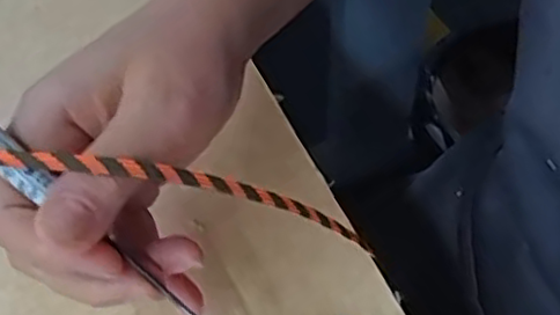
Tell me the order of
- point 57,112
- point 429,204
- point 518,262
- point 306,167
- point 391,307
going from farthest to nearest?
point 429,204 → point 518,262 → point 306,167 → point 391,307 → point 57,112

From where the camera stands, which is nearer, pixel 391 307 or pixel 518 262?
pixel 391 307

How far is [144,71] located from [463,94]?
2.820ft

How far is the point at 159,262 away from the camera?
237mm

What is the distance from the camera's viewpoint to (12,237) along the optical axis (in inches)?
8.48

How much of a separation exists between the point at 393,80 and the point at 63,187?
834 mm

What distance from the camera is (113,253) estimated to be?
0.724 feet

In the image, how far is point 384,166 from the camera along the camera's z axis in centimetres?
114.1

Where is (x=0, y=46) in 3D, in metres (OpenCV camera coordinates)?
(-0.135, -0.053, 0.355)

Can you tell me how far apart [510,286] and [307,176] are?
0.122 meters

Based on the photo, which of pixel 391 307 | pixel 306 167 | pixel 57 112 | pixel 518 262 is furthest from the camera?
pixel 518 262

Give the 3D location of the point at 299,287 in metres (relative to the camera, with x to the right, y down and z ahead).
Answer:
(0.007, 0.049, 0.275)

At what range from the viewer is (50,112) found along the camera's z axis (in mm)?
226

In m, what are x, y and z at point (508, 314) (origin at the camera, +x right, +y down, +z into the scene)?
(0.108, 0.074, 0.346)

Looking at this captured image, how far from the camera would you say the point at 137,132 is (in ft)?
0.716

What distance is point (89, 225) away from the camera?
0.679ft

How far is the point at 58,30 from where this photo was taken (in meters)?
0.359

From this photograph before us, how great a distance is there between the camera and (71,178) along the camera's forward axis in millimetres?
210

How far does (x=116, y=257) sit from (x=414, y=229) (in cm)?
27.4

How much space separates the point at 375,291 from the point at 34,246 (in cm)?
12.2

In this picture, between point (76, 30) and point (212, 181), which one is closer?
point (212, 181)

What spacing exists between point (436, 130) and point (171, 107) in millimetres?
694

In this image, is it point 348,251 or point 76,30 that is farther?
point 76,30
